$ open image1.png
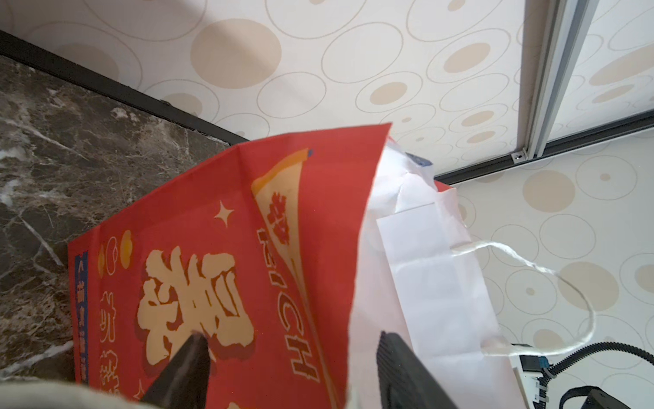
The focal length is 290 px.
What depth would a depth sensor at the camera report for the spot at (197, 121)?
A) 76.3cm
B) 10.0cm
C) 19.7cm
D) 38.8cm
D

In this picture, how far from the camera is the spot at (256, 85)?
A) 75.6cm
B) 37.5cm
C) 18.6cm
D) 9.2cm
B

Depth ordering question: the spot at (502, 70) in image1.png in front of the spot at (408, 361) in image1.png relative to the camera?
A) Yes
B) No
B

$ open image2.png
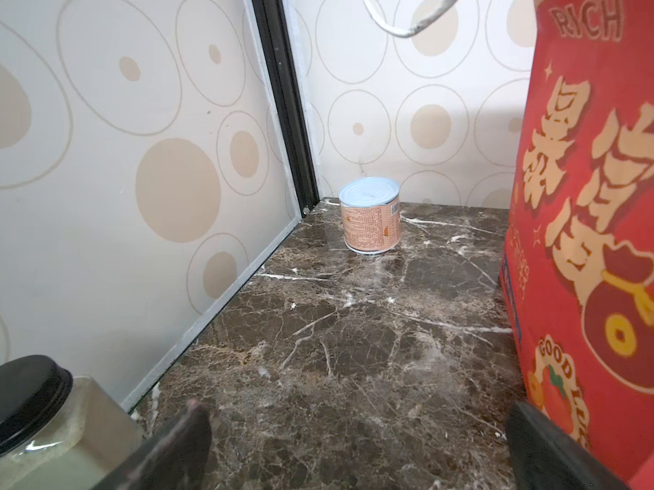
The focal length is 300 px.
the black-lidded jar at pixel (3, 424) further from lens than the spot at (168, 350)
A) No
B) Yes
A

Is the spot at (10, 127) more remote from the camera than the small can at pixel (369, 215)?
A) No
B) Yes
A

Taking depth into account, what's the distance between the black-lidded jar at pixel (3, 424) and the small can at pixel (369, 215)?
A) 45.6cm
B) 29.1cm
B

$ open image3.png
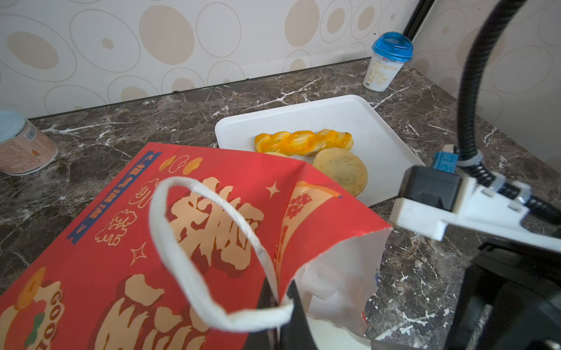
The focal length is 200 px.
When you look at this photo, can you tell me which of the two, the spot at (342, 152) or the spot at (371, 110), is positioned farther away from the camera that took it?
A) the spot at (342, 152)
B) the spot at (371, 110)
B

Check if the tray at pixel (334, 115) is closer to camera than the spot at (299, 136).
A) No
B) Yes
A

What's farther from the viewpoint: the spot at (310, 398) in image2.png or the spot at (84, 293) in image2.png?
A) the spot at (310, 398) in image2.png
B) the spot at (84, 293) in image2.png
B

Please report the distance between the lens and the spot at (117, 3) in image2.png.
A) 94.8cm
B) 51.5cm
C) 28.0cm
C

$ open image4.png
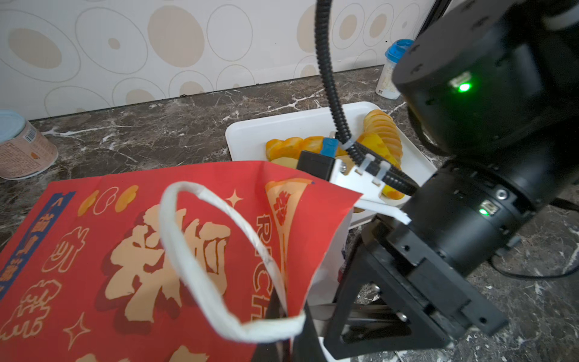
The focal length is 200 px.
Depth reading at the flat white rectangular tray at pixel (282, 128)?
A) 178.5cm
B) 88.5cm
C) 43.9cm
C

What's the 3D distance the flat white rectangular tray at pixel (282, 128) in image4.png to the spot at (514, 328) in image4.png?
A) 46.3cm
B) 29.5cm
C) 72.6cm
A

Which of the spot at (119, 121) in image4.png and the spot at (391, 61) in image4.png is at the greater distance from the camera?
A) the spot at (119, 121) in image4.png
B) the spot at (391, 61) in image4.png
B

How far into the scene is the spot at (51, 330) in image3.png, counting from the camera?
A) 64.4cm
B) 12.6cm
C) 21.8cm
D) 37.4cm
B

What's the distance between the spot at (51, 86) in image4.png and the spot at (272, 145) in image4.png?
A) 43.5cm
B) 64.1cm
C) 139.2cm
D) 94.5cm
A

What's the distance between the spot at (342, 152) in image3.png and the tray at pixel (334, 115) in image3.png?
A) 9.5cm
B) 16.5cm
B

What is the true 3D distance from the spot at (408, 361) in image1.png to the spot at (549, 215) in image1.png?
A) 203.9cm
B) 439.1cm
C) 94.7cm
C

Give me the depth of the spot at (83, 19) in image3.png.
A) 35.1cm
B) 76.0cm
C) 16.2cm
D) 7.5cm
A

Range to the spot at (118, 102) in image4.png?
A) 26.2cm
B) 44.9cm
B

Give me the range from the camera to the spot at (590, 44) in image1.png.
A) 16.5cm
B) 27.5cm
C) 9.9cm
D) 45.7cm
D

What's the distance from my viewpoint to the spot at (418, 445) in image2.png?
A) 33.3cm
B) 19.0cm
B

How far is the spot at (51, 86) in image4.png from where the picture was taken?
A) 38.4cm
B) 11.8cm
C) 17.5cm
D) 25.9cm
A

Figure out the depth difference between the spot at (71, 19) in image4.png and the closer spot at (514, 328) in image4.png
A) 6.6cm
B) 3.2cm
A

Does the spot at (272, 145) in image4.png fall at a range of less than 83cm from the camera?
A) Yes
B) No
A

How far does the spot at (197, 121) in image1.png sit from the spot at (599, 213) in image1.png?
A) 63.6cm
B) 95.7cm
B

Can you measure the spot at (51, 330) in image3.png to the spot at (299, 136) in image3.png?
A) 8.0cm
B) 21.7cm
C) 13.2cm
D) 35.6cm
D

